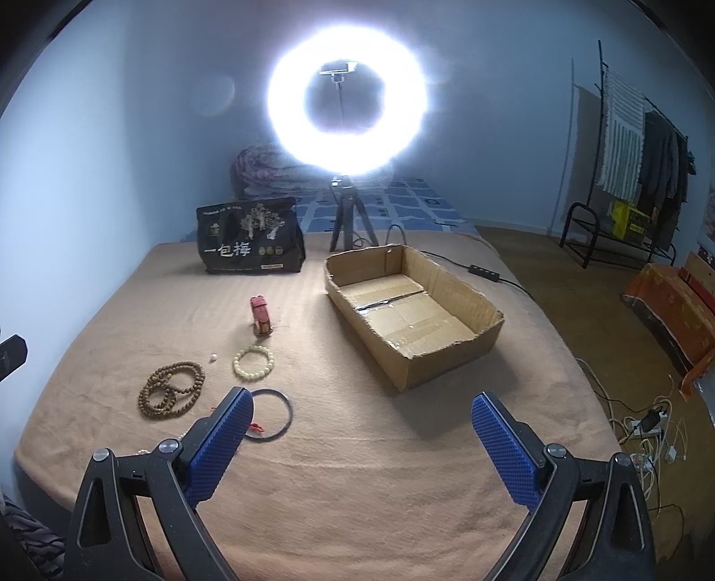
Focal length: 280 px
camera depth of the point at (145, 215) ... 59.1 centimeters
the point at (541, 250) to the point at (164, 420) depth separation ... 127.3 centimeters
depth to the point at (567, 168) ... 144.3 centimeters
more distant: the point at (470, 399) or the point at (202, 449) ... the point at (470, 399)
